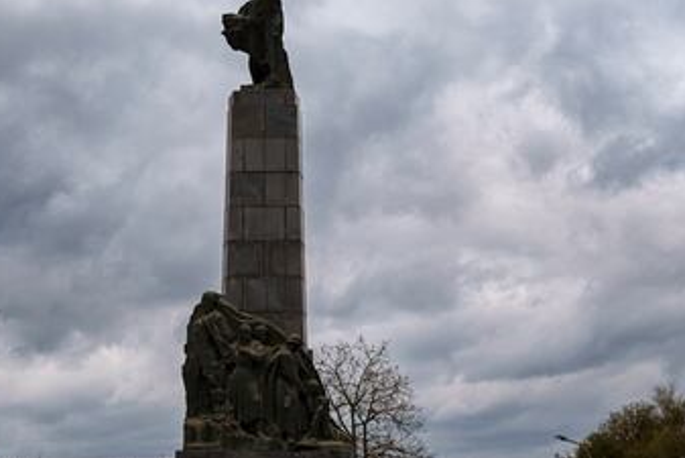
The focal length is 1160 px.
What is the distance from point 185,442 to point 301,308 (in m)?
3.65

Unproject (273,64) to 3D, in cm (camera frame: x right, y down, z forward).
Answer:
(-145, -343, 2426)

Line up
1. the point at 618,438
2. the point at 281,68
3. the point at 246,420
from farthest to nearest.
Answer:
the point at 618,438 → the point at 281,68 → the point at 246,420

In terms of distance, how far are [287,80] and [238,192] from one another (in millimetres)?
2841

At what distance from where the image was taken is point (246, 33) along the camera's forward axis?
80.0 ft

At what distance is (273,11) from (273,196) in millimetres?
4170

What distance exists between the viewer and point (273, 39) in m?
24.3

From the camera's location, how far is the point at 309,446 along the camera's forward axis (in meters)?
20.2

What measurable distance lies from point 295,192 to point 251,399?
15.3ft

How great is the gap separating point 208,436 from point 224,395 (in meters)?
0.83

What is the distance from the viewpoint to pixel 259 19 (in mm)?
24361

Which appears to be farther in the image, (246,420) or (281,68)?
(281,68)

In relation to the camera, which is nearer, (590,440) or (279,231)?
(279,231)

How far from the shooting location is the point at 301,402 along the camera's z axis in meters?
20.7

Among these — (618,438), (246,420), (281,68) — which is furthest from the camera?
(618,438)

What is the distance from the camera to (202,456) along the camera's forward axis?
64.5 feet

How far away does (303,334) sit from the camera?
866 inches

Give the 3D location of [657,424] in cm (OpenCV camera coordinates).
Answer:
(1495, 930, 5629)

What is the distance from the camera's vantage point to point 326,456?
66.0 ft

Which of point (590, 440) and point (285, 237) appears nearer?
point (285, 237)

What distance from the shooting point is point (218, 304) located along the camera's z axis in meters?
21.0

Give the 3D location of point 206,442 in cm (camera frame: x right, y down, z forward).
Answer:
(-235, 369, 1988)

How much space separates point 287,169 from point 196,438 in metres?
5.98
